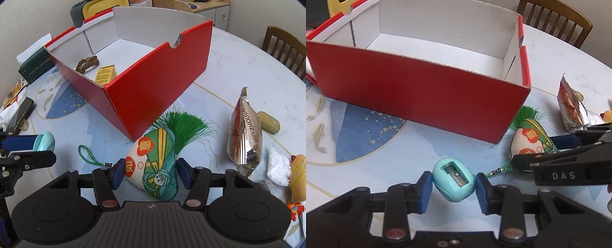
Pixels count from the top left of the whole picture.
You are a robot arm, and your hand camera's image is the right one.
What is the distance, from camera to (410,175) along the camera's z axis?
0.225 meters

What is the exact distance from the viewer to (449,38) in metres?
0.378

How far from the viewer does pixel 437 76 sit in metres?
0.194

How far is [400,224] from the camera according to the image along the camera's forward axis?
0.210 ft

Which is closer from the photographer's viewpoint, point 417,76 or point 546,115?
point 417,76

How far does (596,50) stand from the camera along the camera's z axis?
108.4 centimetres

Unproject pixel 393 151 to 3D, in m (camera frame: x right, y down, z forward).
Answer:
(-0.082, 0.034, 0.239)

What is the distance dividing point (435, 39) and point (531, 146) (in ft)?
0.956

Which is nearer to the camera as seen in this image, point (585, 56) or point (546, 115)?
point (546, 115)

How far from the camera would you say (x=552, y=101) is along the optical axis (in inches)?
13.97

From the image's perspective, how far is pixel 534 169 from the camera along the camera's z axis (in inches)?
6.56

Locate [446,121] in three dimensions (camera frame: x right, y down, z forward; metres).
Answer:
(-0.016, -0.004, 0.253)

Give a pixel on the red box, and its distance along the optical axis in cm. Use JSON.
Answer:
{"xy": [417, 98], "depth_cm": 22.8}

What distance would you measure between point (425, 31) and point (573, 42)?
1.055m

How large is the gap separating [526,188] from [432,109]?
6.18 inches

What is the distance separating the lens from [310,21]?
0.326 m

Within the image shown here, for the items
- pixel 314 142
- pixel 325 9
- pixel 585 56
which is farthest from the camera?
pixel 585 56
